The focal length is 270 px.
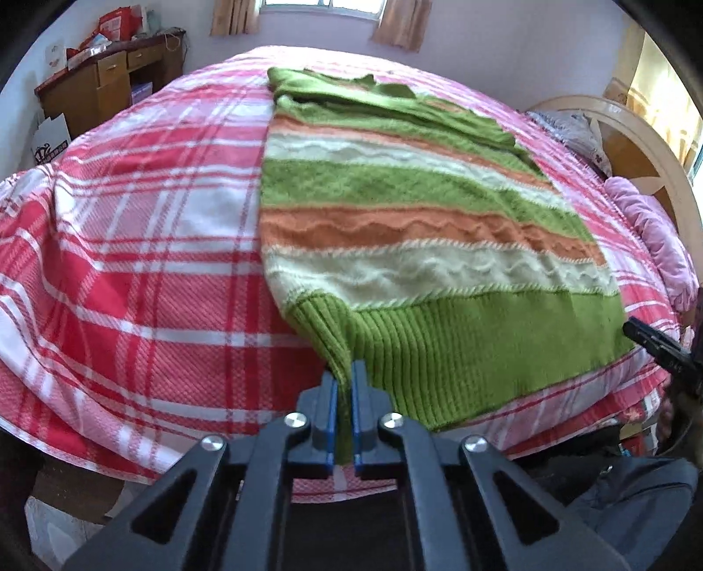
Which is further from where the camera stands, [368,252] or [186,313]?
[368,252]

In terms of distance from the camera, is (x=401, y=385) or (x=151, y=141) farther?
(x=151, y=141)

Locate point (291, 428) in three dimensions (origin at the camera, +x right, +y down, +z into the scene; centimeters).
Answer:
(-1.5, 3.8, 7.2)

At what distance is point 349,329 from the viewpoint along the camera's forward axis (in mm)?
123

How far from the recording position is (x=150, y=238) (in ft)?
0.435

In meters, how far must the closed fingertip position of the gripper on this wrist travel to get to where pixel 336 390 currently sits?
0.035

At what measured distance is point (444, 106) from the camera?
1.278ft

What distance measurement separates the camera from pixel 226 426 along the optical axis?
4.30 inches

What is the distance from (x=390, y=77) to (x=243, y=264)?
2.251 feet

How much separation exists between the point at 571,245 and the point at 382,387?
255mm

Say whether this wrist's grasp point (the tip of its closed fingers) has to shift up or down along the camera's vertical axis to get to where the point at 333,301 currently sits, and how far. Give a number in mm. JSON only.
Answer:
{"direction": "up", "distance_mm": 34}

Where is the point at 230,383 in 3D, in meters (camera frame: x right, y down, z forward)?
(-0.054, 0.040, 0.116)

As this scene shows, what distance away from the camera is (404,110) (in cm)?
26.6

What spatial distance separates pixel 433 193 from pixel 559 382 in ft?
0.568

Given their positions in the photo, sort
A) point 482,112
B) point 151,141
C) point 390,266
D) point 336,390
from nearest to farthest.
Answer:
point 336,390 → point 390,266 → point 151,141 → point 482,112

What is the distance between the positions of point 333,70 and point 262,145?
0.469 m

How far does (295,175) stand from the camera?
0.167 metres

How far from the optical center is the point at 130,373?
0.336ft

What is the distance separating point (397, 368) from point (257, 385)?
0.222ft

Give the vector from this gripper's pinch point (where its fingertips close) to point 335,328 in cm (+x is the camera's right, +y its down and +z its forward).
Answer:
(-0.3, -2.2, -1.3)

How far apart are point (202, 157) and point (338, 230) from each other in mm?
130

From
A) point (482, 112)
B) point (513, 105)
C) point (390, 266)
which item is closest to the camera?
point (390, 266)

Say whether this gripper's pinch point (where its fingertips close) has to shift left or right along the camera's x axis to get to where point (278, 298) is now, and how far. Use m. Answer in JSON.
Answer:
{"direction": "left", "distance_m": 0.030}

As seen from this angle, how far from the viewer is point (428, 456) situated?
2.38 inches

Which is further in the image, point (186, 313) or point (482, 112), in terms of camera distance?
point (482, 112)

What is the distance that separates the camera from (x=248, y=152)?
17.8 centimetres

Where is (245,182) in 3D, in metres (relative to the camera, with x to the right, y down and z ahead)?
(-0.066, -0.079, 0.161)
